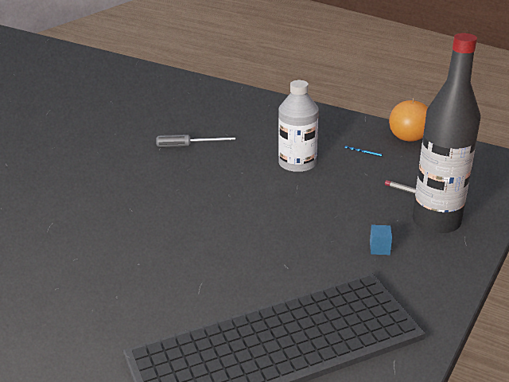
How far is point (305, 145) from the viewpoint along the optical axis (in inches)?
47.49

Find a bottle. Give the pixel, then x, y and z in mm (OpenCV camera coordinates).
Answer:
(448, 145), at (276, -65, 995)

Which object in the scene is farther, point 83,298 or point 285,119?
point 285,119

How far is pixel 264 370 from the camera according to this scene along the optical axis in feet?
2.74

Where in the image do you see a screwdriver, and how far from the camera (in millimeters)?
[181, 140], 1299 millimeters

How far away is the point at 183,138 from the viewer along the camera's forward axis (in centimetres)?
130.0

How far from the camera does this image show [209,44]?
3.58 m

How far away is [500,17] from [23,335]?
121.83 inches

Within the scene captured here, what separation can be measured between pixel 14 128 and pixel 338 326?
32.07 inches

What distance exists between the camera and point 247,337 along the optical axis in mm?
879

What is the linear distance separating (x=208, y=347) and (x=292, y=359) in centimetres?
10.4

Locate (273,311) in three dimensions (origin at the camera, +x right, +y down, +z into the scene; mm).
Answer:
(24, 157, 917)

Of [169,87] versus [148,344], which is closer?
[148,344]

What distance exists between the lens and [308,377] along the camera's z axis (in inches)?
32.94

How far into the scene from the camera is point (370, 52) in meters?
3.47

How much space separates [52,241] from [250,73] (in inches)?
91.00

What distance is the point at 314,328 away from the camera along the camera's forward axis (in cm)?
89.1

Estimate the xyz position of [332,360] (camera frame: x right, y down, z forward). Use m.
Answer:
(0.095, 0.205, 0.849)

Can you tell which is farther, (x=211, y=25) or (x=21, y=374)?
(x=211, y=25)
